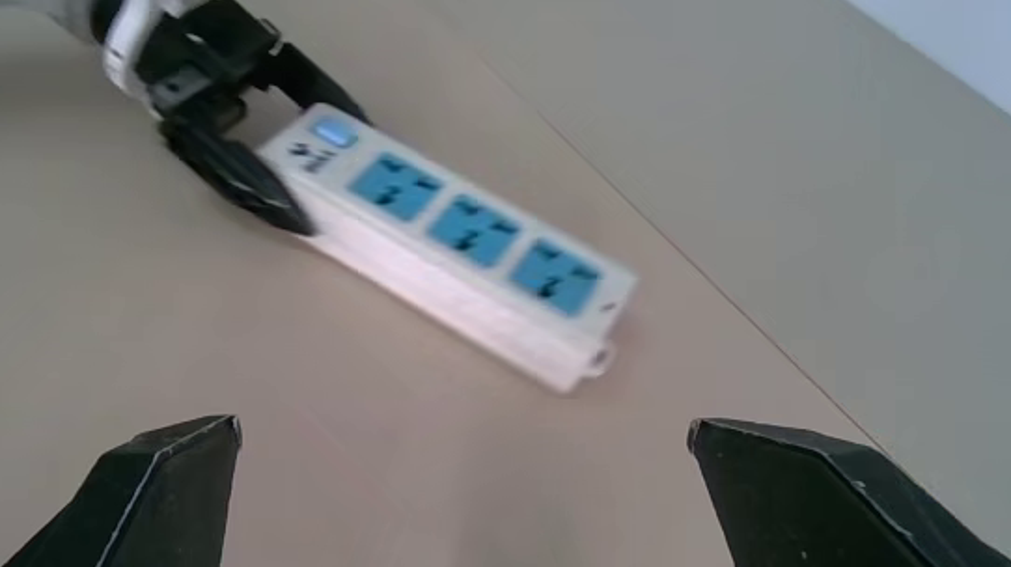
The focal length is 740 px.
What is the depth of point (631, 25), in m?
0.549
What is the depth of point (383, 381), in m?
0.321
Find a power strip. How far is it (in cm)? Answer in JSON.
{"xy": [502, 276], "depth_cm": 32.3}
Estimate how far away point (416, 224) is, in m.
0.329
